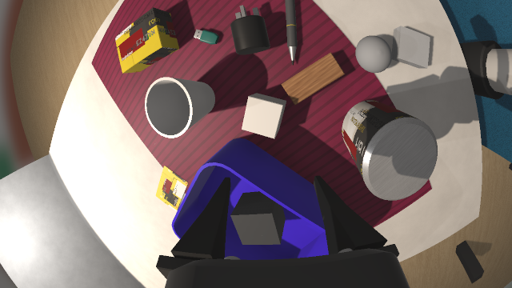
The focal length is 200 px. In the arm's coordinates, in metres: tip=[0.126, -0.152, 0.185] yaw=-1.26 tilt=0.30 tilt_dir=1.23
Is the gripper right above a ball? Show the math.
Ball: at (374, 54)
Going straight down, the gripper lands at: (291, 122)
Error right in the picture ≈ 0.088 m
Error up in the picture ≈ 0.090 m
Picture right, in the arm's axes = (cos(yaw), sin(yaw)) = (cos(-1.26), sin(-1.26)) = (0.306, -0.952)
Picture up, in the arm's axes = (-sin(yaw), cos(yaw)) = (0.952, 0.306)
Move = error right × picture right + error up × picture up = 0.088 × (0.306, -0.952) + 0.090 × (0.952, 0.306) = (0.113, -0.056) m
New position = tip + move = (0.126, -0.152) + (0.113, -0.056) = (0.239, -0.208) m
Length of the move = √(0.113² + (-0.056)²) = 0.126 m
Lined up (within 0.02 m)? 0.126 ≥ 0.02, so no
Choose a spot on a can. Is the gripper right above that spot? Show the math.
Can: at (390, 149)
Going straight down, the gripper lands at: (291, 122)
Error right in the picture ≈ 0.085 m
Error up in the picture ≈ 0.012 m (measured parallel to the ground, though from here the point appears below the landing spot)
Picture right, in the arm's axes = (cos(yaw), sin(yaw)) = (cos(-1.26), sin(-1.26)) = (0.306, -0.952)
Picture up, in the arm's axes = (-sin(yaw), cos(yaw)) = (0.952, 0.306)
Move = error right × picture right + error up × picture up = 0.085 × (0.306, -0.952) + 0.012 × (0.952, 0.306) = (0.037, -0.077) m
New position = tip + move = (0.126, -0.152) + (0.037, -0.077) = (0.163, -0.229) m
Length of the move = √(0.037² + (-0.077)²) = 0.085 m
Lined up (within 0.02 m)? 0.085 ≥ 0.02, so no
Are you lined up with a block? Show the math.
Block: at (263, 114)
Going straight down, the gripper lands at: (291, 122)
Error right in the picture ≈ -0.027 m
Error up in the picture ≈ 0.016 m
Picture right, in the arm's axes = (cos(yaw), sin(yaw)) = (cos(-1.26), sin(-1.26)) = (0.306, -0.952)
Picture up, in the arm's axes = (-sin(yaw), cos(yaw)) = (0.952, 0.306)
Move = error right × picture right + error up × picture up = -0.027 × (0.306, -0.952) + 0.016 × (0.952, 0.306) = (0.007, 0.031) m
New position = tip + move = (0.126, -0.152) + (0.007, 0.031) = (0.133, -0.121) m
Length of the move = √(0.007² + 0.031²) = 0.032 m
Lined up (within 0.02 m)? 0.032 ≥ 0.02, so no
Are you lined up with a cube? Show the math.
Cube: at (258, 219)
Going straight down, the gripper lands at: (291, 122)
Error right in the picture ≈ -0.029 m
Error up in the picture ≈ -0.112 m
Picture right, in the arm's axes = (cos(yaw), sin(yaw)) = (cos(-1.26), sin(-1.26)) = (0.306, -0.952)
Picture up, in the arm's axes = (-sin(yaw), cos(yaw)) = (0.952, 0.306)
Move = error right × picture right + error up × picture up = -0.029 × (0.306, -0.952) + (-0.112) × (0.952, 0.306) = (-0.115, -0.007) m
New position = tip + move = (0.126, -0.152) + (-0.115, -0.007) = (0.011, -0.159) m
Length of the move = √((-0.115)² + (-0.007)²) = 0.115 m
Lined up (within 0.02 m)? 0.115 ≥ 0.02, so no
